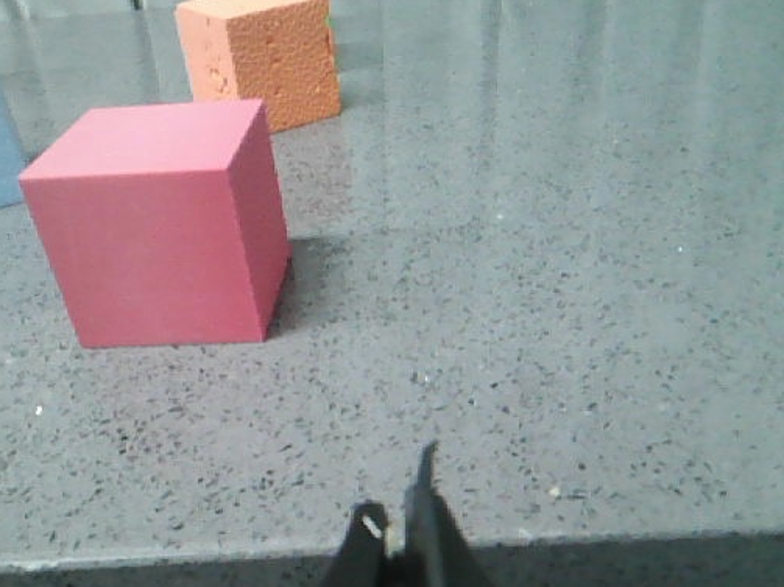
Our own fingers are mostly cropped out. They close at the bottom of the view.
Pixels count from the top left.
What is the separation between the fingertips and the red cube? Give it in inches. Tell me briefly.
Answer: The fingertips are 5.8 inches from the red cube.
